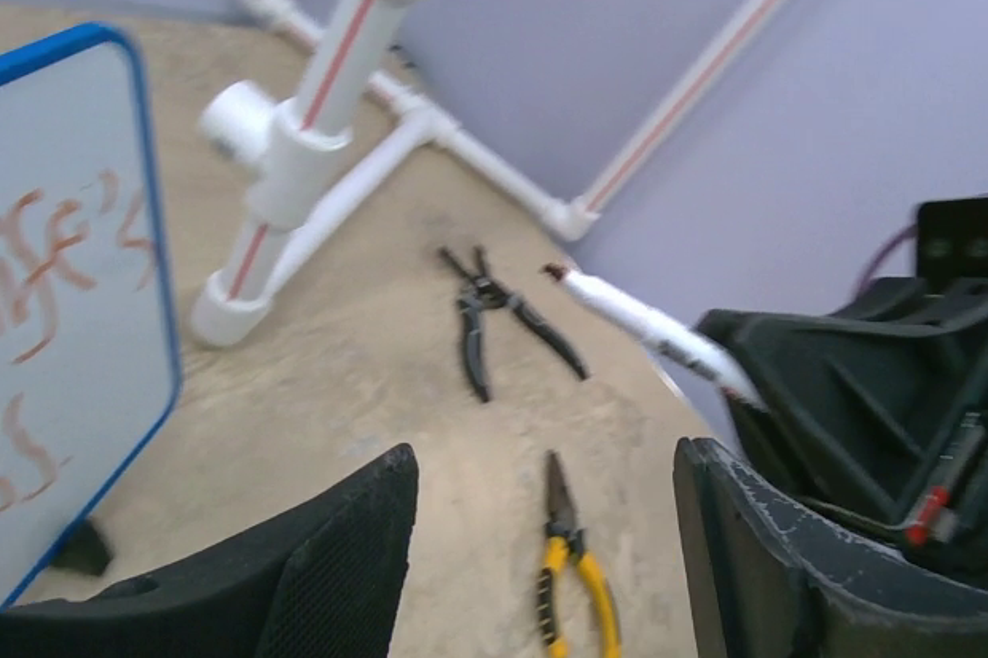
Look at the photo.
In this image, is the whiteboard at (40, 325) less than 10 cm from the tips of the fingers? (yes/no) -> No.
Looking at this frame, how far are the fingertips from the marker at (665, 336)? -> 4.8 cm.
